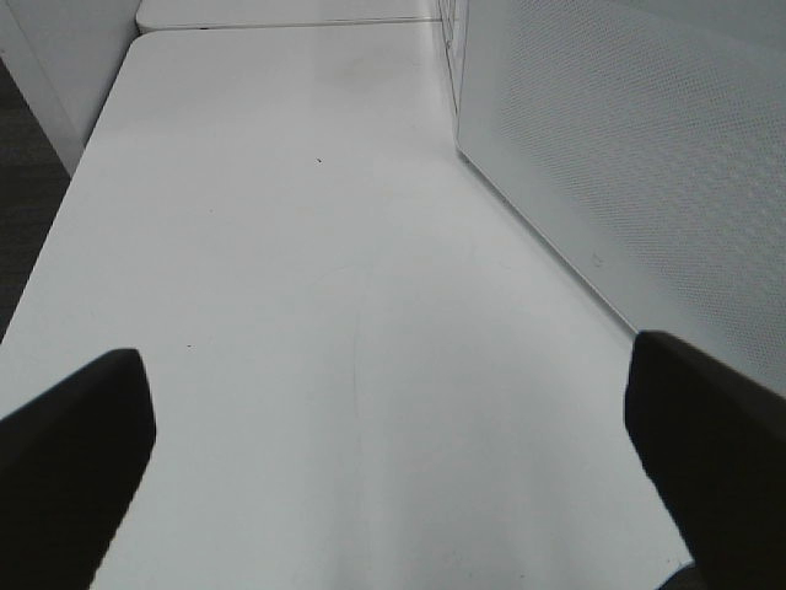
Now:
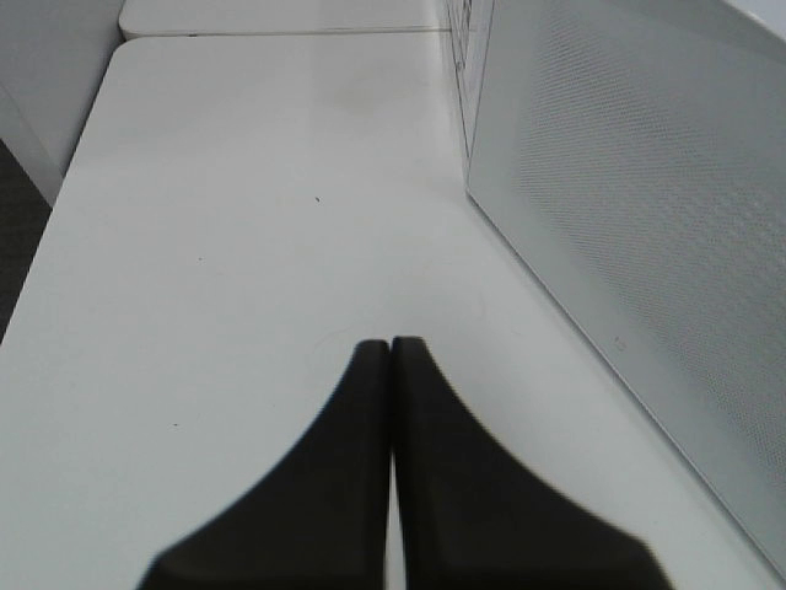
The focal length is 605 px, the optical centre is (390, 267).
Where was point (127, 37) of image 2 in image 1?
[142, 31]
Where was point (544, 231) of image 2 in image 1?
[526, 168]
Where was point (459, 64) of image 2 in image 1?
[449, 42]
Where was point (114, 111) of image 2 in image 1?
[131, 92]
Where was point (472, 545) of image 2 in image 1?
on the gripper
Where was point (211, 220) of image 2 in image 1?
[221, 179]
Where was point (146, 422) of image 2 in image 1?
[161, 343]
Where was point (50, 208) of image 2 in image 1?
[70, 177]
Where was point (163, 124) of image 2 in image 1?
[176, 102]
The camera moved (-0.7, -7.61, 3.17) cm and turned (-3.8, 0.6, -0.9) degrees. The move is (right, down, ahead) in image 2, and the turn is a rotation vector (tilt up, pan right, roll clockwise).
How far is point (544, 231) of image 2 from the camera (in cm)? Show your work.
Match in image 1: (526, 168)
Lens distortion: small
Without the rotation = (526, 168) rotated by (3.8, -0.6, 0.9) degrees = (523, 129)
Parallax in y = 129 - 231 = -102 px
Pixels from centre = 129 - 267 = -138 px
Depth = (focal length × move down - pixels from centre × move ahead) / parallax = (605 × (-7.61) - (-138) × 3.17) / (-102) = (-4604.05 - (-437.46)) / (-102) = -4166.59 / (-102) = 40.8 cm
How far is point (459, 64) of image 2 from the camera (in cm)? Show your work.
Match in image 1: (449, 42)
Lens distortion: small
Without the rotation = (449, 42) rotated by (3.8, -0.6, 0.9) degrees = (448, -4)
Parallax in y = -4 - 64 = -68 px
Pixels from centre = -4 - 267 = -271 px
Depth = (focal length × move down - pixels from centre × move ahead) / parallax = (605 × (-7.61) - (-271) × 3.17) / (-68) = (-4604.05 - (-859.07)) / (-68) = -3744.98 / (-68) = 55.1 cm
